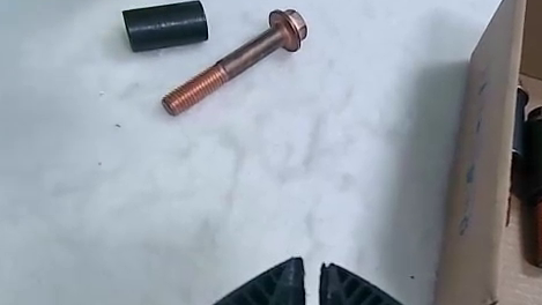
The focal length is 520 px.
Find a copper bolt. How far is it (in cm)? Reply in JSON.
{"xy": [284, 34], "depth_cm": 25.8}
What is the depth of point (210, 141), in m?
0.232
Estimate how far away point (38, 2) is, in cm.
24.8
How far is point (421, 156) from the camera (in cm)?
25.1
